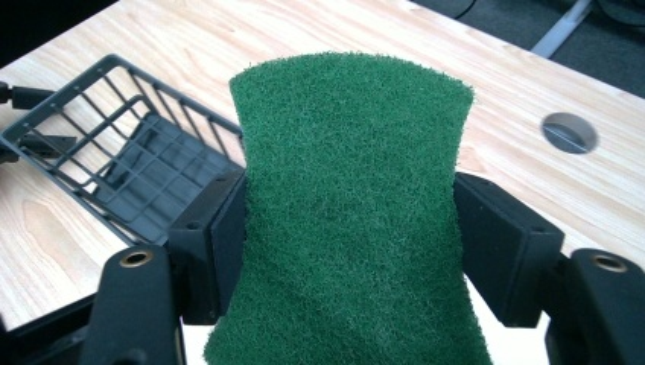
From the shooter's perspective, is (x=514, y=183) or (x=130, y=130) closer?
(x=514, y=183)

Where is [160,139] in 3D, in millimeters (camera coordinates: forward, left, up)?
(297, 145, 39)

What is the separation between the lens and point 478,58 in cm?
37.0

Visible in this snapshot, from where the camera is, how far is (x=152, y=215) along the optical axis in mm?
270

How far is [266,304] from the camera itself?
78mm

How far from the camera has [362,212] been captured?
0.079 m

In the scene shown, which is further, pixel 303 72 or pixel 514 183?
pixel 514 183

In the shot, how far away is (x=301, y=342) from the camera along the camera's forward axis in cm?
7.5

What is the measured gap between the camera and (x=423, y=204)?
0.081 m

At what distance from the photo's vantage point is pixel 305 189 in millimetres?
81

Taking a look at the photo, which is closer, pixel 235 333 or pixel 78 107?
pixel 235 333

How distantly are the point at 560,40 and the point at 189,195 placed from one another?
1.555m

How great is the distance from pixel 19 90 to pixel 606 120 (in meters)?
0.573

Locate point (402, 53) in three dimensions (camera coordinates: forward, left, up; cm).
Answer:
(37.8, -9.2, 14.7)

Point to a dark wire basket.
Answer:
(120, 152)

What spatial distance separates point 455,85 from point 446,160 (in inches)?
0.81

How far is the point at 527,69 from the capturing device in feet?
1.178

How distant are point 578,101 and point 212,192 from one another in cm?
39.4
